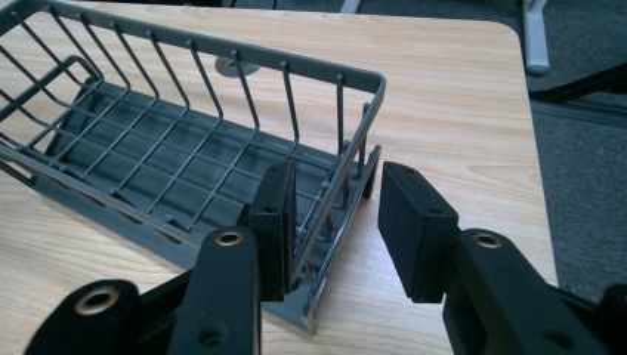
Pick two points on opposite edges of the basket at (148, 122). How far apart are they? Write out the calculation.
Real span ~ 13.4 cm
Edge pixels: (152, 249), (200, 35)
Span in the image = sqrt((200 - 152)**2 + (249 - 35)**2) = 219 px
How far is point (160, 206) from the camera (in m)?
0.203
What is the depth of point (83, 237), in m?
0.219
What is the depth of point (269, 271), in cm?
7.9
